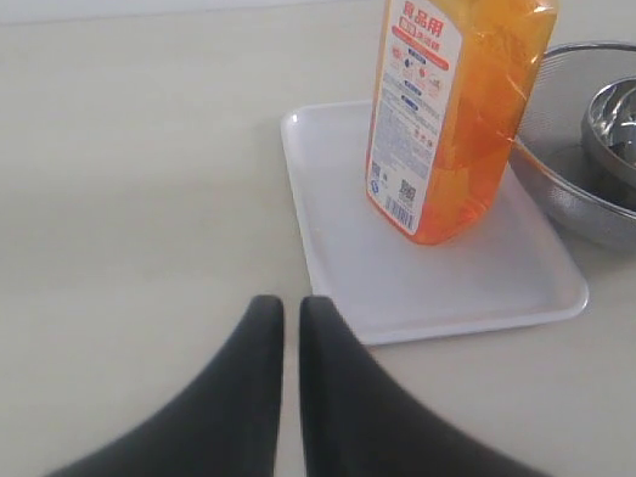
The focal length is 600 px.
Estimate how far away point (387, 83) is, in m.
0.380
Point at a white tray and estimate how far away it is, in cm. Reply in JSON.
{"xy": [507, 275], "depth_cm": 44.2}
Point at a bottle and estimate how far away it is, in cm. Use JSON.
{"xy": [468, 20], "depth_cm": 31.5}
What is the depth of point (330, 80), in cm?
61.3
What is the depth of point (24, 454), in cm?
35.8
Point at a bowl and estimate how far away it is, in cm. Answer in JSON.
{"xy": [580, 68], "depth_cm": 52.0}
